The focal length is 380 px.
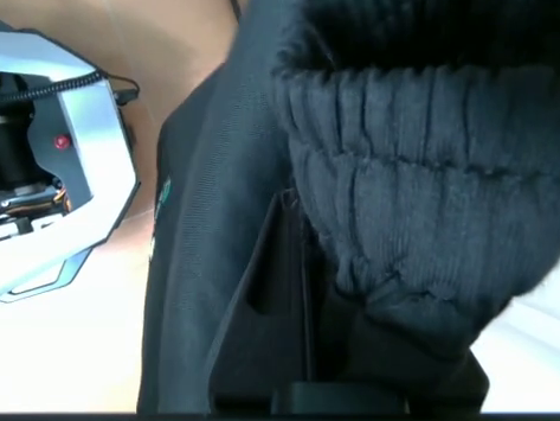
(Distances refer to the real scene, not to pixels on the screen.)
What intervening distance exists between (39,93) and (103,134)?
13.7cm

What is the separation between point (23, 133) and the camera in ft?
2.610

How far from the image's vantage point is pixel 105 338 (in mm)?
1104

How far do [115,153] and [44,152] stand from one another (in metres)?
0.139

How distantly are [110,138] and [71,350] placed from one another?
638 millimetres

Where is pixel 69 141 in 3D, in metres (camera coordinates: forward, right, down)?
(0.815, -0.440, -0.144)

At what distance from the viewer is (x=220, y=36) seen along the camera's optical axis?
1.074 m

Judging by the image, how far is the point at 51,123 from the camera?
80.1cm

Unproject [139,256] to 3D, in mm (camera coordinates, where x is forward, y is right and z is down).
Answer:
(1095, -395, 131)

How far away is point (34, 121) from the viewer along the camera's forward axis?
0.794m

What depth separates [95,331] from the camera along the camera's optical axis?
1095 millimetres

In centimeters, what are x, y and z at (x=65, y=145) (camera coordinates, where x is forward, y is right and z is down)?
(81.6, -44.8, -13.6)

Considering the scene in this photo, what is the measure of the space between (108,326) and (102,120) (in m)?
0.602

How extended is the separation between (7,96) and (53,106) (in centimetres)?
8.0

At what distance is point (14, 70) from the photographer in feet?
2.491

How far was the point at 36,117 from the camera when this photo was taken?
792 mm

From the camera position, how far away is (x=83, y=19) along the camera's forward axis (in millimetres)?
973
